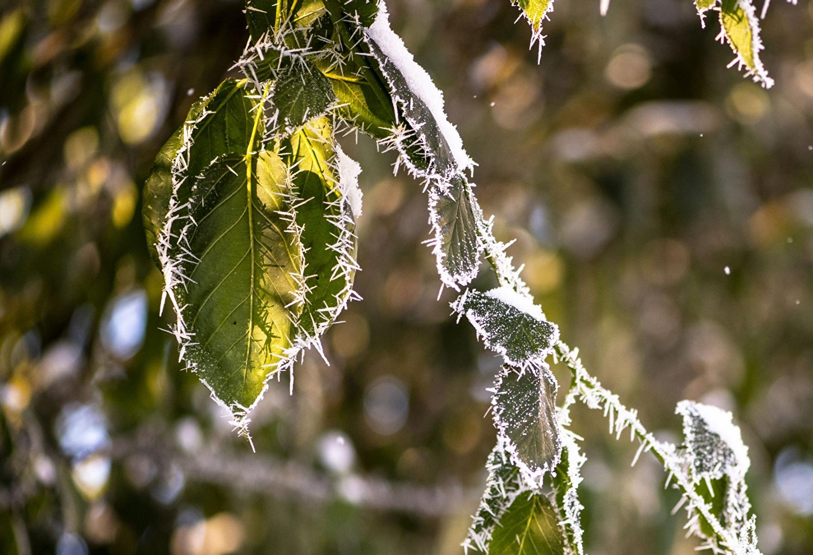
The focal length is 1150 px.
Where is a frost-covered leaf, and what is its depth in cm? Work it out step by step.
Position in the image: (237, 275)
Endpoints: (232, 409), (245, 156)
Span in the image = sqrt((245 - 232)^2 + (409 - 156)^2) = 253 px
Real span ≈ 6.0 cm
Depth = focal length * real span / span in the image = 1150 * 6.0 / 253 = 27.3 cm
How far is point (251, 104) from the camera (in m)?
0.279
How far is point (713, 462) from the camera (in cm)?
34.5
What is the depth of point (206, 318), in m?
0.270
